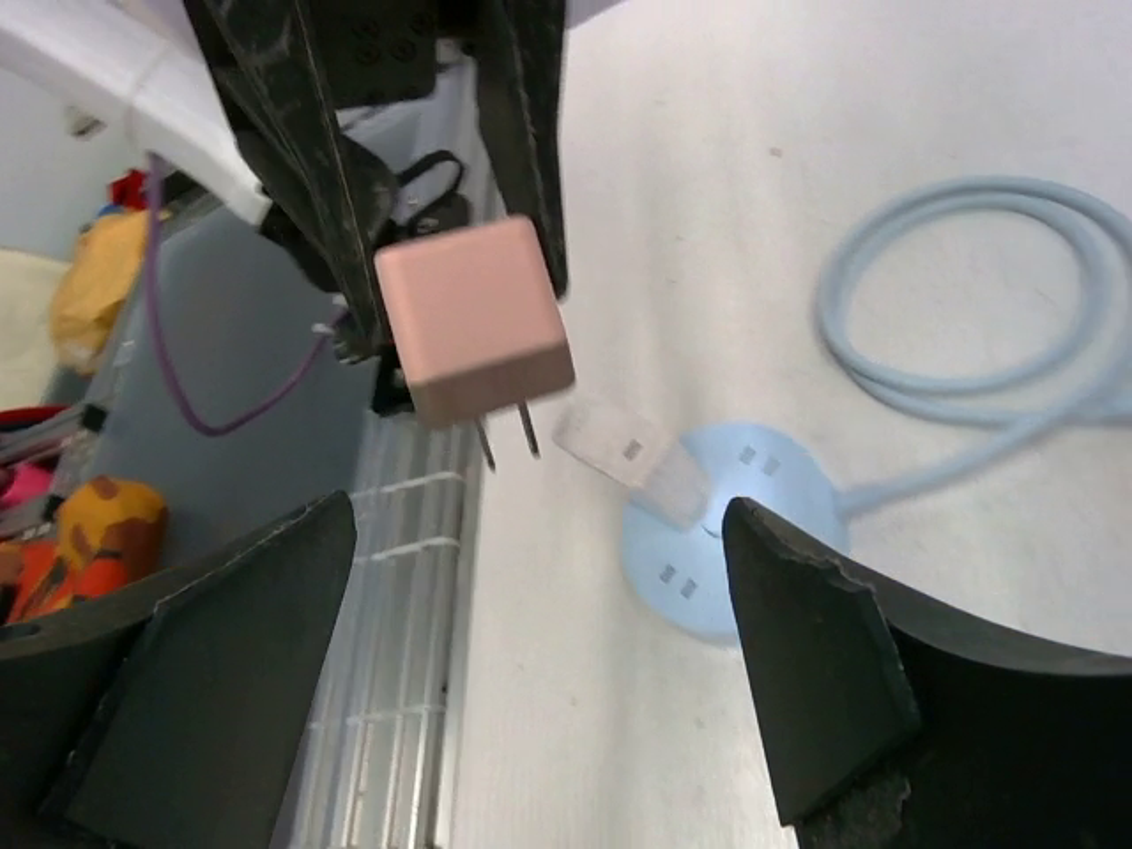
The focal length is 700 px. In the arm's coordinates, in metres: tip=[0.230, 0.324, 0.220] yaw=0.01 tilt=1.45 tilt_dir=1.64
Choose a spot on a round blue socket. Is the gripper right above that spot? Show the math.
Round blue socket: at (674, 566)
Spot straight below the gripper: (773, 685)
Offset right in the picture ≈ -0.030 m
Offset up in the picture ≈ 0.050 m
Picture right, in the arm's axes = (cos(yaw), sin(yaw)) = (cos(0.01), sin(0.01)) = (1.000, 0.010)
Picture up, in the arm's axes = (-sin(yaw), cos(yaw)) = (-0.010, 1.000)
Move = offset right × picture right + offset up × picture up = -0.030 × (1.000, 0.010) + 0.050 × (-0.010, 1.000) = (-0.030, 0.050) m
Target = tip + move = (0.230, 0.324) + (-0.030, 0.050) = (0.200, 0.374) m
Distance to move = √((-0.030)² + 0.050²) = 0.058 m
Lined up (within 0.02 m)? 0.058 ≥ 0.02, so no
